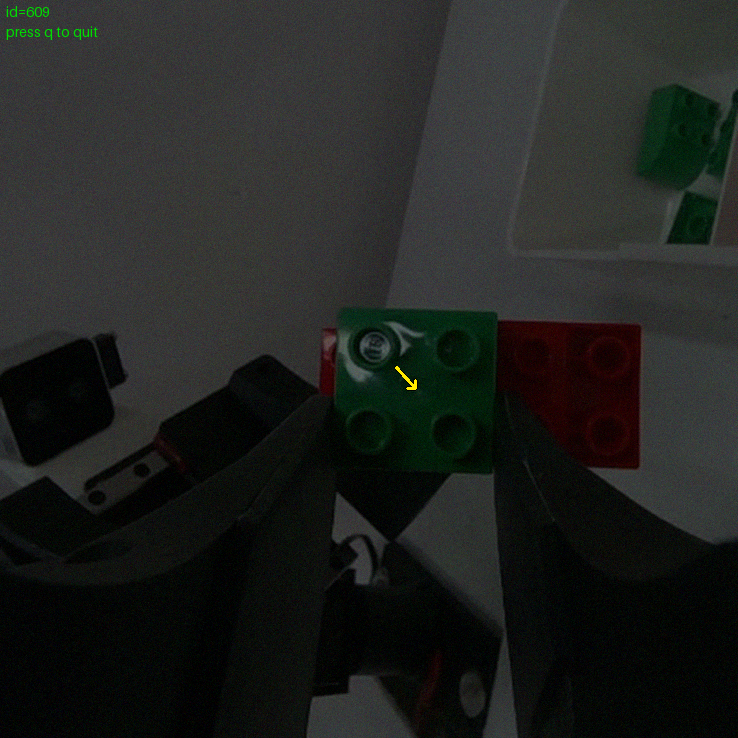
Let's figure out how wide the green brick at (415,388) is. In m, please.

0.030 m

